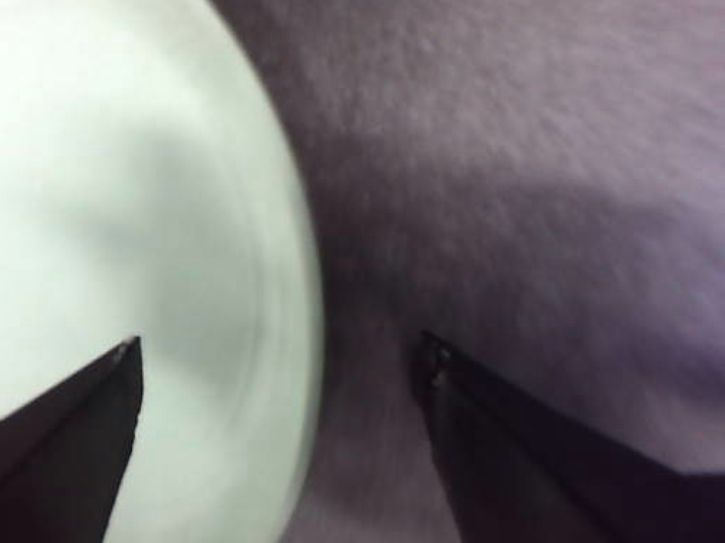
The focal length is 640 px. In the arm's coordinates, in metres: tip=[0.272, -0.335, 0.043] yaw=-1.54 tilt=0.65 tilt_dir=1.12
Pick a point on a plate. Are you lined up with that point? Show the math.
Plate: pixel (60, 175)
Where the gripper would land if lowered straight down: (309, 343)
Error right in the image ≈ -0.074 m
Error up in the image ≈ 0.037 m
Image right, in the arm's axes = (cos(yaw), sin(yaw)) = (cos(-1.54), sin(-1.54)) = (0.031, -1.000)
Image up, in the arm's axes = (-sin(yaw), cos(yaw)) = (1.000, 0.031)
Move = error right · image right + error up · image up = -0.074 · (0.031, -1.000) + 0.037 · (1.000, 0.031) = (0.035, 0.075) m
Target = tip + move = (0.272, -0.335) + (0.035, 0.075) = (0.307, -0.260) m
Distance to move = √(0.035² + 0.075²) = 0.083 m
Lined up (within 0.02 m)? 0.083 ≥ 0.02, so no
